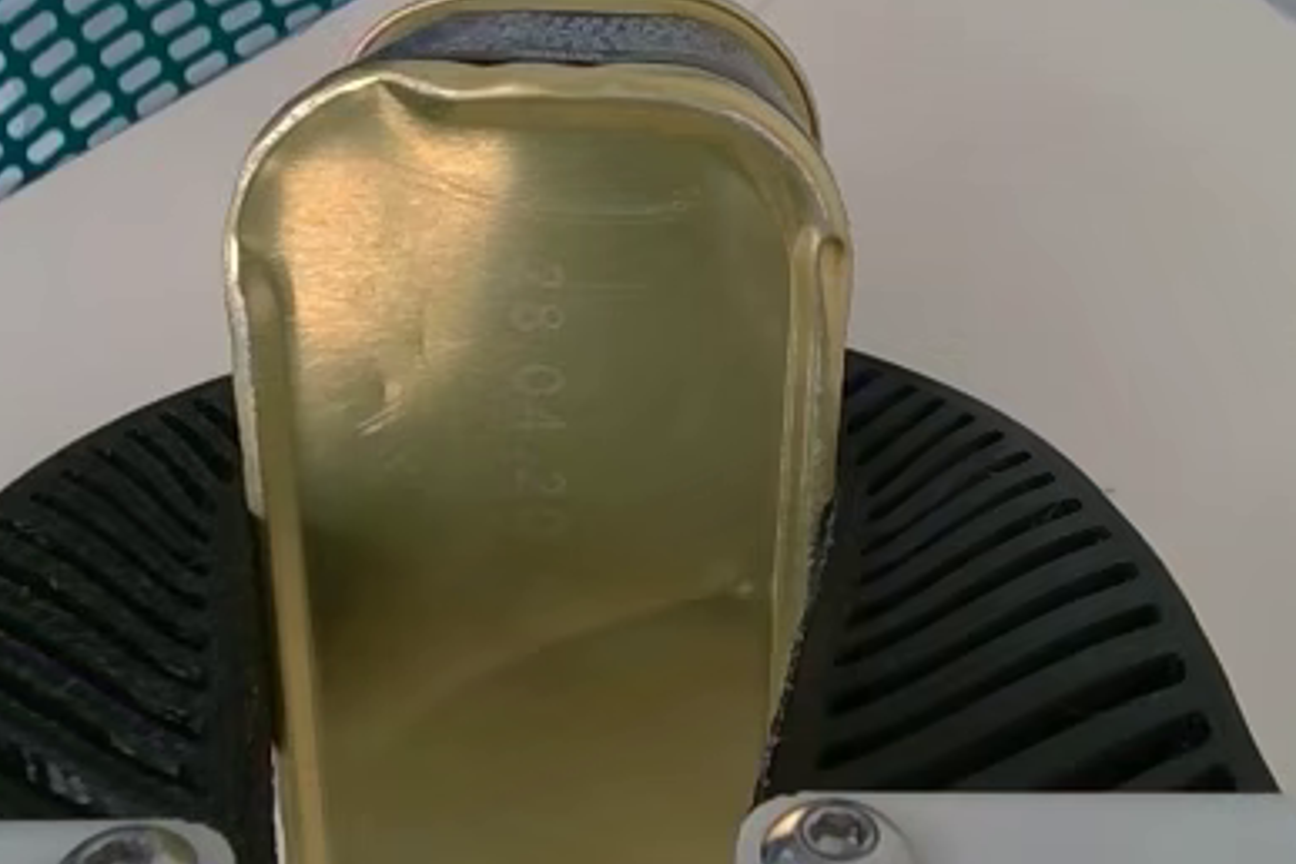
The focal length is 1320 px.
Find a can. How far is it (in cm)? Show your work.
Pixel: (537, 242)
Opposite edges: (252, 507), (825, 507)
Span in the image = 825 - 252 = 573 px
Actual span ≈ 4.4 cm
Distance from the camera = focal length * actual span / span in the image = 1320 * 4.4 / 573 = 10.1 cm
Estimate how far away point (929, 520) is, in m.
0.097
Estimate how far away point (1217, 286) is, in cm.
36.7
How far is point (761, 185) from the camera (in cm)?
9.3
